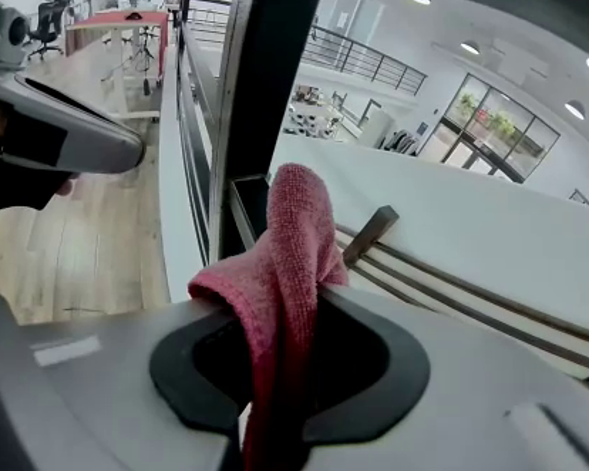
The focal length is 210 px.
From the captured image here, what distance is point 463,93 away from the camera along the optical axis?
4503 mm

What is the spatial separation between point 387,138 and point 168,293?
25.982 ft

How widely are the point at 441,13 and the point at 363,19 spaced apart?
2.155m

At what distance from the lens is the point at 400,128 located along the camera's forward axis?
631.1 centimetres

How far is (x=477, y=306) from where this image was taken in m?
1.153

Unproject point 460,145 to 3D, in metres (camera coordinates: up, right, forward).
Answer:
(2.506, 5.185, 5.222)

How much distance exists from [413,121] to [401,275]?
21.696 ft

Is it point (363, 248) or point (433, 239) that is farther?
point (363, 248)

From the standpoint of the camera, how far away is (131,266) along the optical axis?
75.4cm

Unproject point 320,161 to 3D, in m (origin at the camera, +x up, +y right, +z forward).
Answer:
(0.797, 0.289, 2.217)

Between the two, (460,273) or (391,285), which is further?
(391,285)

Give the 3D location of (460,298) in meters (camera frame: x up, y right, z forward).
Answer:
(-0.471, 1.088, 1.249)

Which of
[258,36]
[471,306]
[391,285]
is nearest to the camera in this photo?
[258,36]

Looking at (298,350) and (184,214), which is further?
(184,214)

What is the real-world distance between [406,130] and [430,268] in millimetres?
6686

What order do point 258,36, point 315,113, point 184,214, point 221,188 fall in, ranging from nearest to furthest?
point 258,36
point 221,188
point 184,214
point 315,113

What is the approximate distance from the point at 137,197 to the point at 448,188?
1.798 meters

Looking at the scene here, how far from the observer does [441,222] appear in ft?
4.201

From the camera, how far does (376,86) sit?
4.681m

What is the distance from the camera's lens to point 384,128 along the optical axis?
6459 millimetres

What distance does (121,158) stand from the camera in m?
0.092

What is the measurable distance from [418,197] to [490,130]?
20.073 feet

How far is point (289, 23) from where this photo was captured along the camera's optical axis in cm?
7.5
